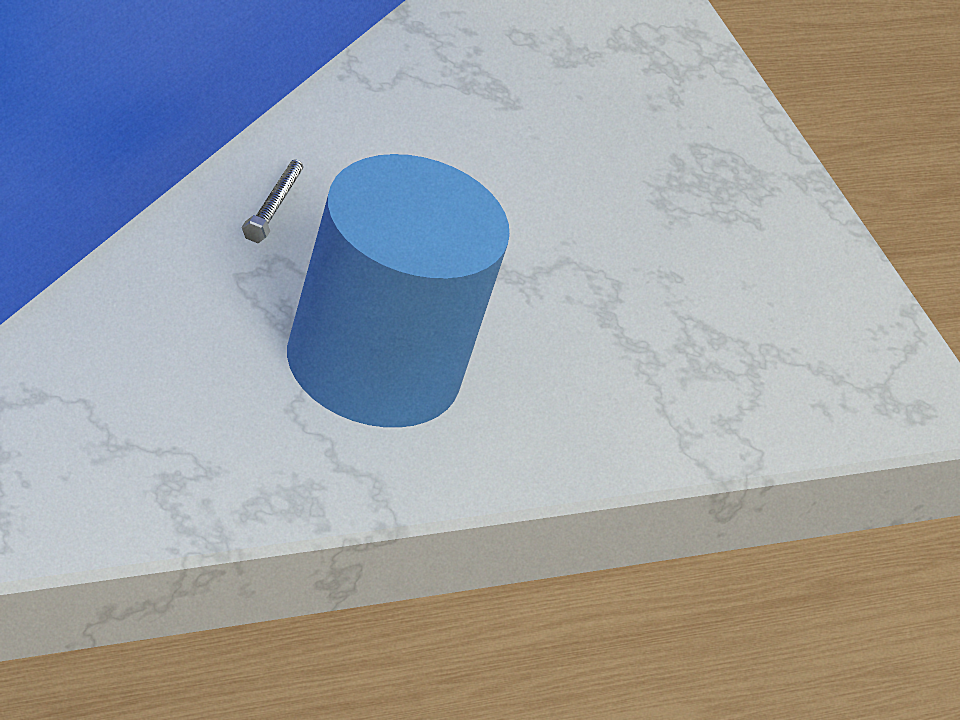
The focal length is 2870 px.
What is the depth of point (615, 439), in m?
0.735
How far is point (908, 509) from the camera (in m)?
0.773
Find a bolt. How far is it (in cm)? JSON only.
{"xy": [271, 204], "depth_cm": 76.2}
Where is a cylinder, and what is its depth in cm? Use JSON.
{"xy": [396, 289], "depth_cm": 68.6}
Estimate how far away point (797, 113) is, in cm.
201.3
